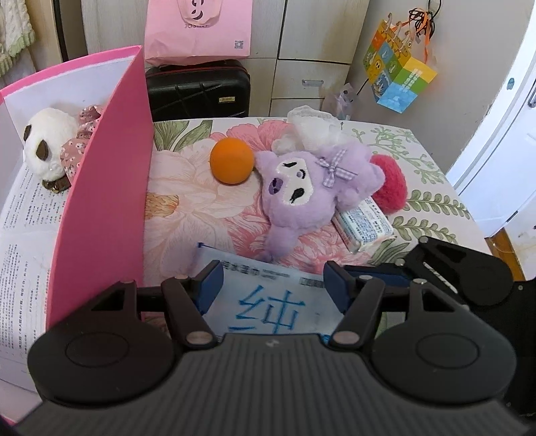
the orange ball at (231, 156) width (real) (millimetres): 39
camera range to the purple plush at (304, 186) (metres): 0.19
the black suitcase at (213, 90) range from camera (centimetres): 65
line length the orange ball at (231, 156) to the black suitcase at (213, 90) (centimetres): 54
